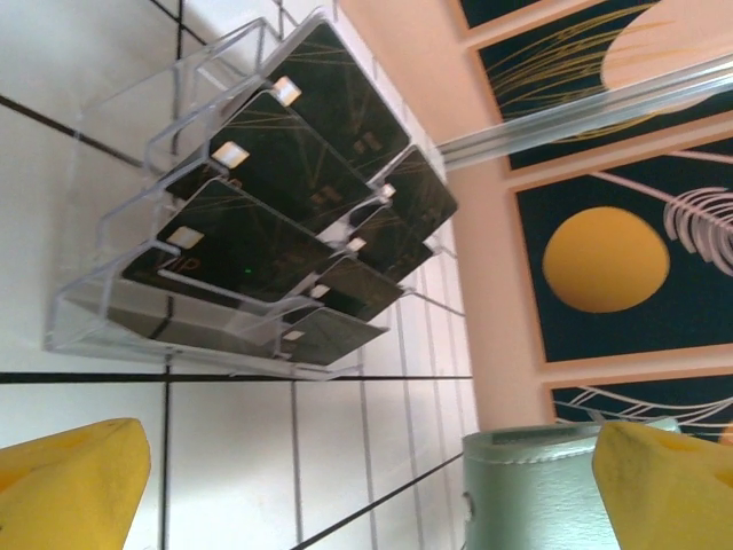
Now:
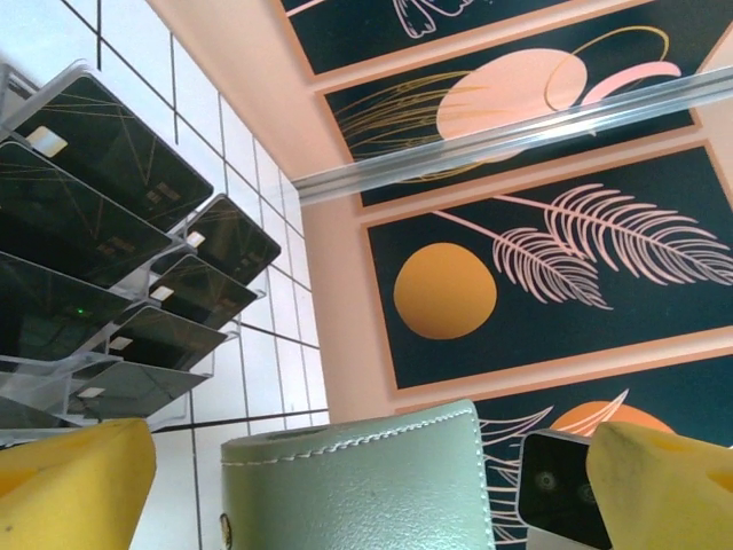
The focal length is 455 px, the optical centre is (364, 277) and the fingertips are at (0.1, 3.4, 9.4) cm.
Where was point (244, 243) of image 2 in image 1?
[427, 197]
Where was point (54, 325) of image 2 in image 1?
[273, 269]
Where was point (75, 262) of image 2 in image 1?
[292, 211]
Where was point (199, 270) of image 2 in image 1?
[389, 223]
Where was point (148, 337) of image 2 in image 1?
[341, 287]
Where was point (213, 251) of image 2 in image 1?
[401, 204]
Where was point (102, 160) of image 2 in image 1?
[326, 109]
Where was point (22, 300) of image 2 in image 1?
[256, 243]
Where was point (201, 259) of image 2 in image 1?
[392, 211]
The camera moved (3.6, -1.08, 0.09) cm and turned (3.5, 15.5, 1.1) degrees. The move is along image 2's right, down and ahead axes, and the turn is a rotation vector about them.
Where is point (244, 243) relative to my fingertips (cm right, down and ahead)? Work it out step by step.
Match in image 1: (427, 197)
Lens distortion: small
With the camera's turn undone = (427, 197) rotated by (-3.5, -15.5, -1.1) degrees = (302, 226)
Parallax in x = 302 − 244 = 58 px
Pixels from centre = 302 − 364 = -62 px
Depth = (focal length × move right − pixels from centre × move ahead) / parallax = (455 × 3.6 − (-62) × 0.09) / 58 = (1638 − (-5.58)) / 58 = 1643.58 / 58 = 28.3 cm
Right of the camera = (x − centre x) × depth / focal length = (244 − 364) × 28.3 / 455 = -7.5 cm
Down from the camera = (y − centre y) × depth / focal length = (243 − 277) × 28.3 / 455 = -2.1 cm
Offset = (right, down, depth) − fingertips = (-7.5, -2.1, 28.3) − (0.1, 3.4, 9.4) = (-7.6, -5.5, 18.9) cm
Between the fingers? no
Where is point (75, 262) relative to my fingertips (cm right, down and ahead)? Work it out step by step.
Match in image 1: (292, 211)
Lens distortion: small
With the camera's turn undone = (292, 211) rotated by (-3.5, -15.5, -1.1) degrees = (157, 238)
Parallax in x = 157 − 75 = 82 px
Pixels from centre = 157 − 364 = -207 px
Depth = (focal length × move right − pixels from centre × move ahead) / parallax = (455 × 3.6 − (-207) × 0.09) / 82 = (1638 − (-18.63)) / 82 = 1656.63 / 82 = 20.2 cm
Right of the camera ≈ -13.0 cm
Down from the camera ≈ -0.7 cm
Offset = (right, down, depth) − fingertips = (-13.0, -0.7, 20.2) − (0.1, 3.4, 9.4) = (-13.1, -4.1, 10.8) cm
Between the fingers? no
